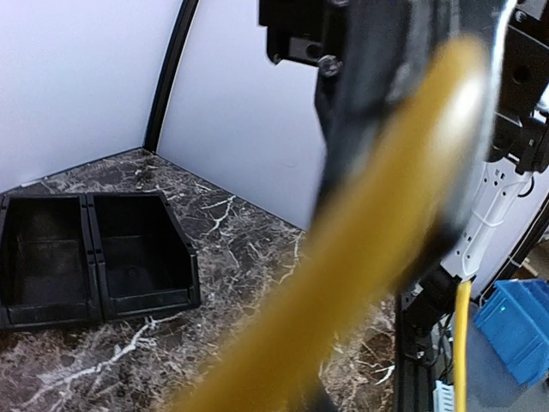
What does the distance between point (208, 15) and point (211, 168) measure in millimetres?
407

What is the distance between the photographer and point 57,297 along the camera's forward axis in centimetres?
28.3

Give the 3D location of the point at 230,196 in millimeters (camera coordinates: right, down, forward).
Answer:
(-84, -25, 667)

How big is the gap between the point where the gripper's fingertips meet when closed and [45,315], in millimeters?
270

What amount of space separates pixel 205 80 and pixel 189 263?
527 mm

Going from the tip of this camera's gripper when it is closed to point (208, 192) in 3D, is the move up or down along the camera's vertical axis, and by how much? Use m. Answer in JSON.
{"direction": "up", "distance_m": 0.086}

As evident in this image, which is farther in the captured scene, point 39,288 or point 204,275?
point 204,275

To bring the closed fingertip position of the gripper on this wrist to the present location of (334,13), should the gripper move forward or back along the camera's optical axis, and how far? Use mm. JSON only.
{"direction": "back", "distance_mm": 20}

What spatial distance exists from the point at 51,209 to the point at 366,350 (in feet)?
1.636

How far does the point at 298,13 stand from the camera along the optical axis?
0.299ft

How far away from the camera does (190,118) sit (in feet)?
2.430

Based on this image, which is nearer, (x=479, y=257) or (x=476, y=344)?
(x=479, y=257)

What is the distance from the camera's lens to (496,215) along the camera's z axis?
32.8cm

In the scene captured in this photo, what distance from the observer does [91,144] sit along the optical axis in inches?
23.38

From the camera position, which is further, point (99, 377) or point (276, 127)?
point (276, 127)

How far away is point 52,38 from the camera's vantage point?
0.363 metres

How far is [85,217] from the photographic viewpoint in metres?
0.316

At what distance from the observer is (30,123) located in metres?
0.409

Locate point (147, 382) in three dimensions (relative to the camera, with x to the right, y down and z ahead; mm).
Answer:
(-38, 56, 77)

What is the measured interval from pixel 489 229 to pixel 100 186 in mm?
672

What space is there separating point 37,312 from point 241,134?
23.02 inches

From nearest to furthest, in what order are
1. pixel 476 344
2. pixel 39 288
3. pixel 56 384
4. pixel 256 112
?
pixel 56 384, pixel 39 288, pixel 476 344, pixel 256 112

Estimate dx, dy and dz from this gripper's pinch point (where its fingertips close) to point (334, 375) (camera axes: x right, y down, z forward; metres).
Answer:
(0.087, 0.168, 0.246)

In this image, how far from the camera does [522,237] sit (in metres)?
0.538

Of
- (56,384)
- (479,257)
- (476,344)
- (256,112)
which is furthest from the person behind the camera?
(256,112)

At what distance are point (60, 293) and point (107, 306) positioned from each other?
0.293 feet

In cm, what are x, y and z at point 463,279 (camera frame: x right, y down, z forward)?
(30.3, 11.1, 37.5)
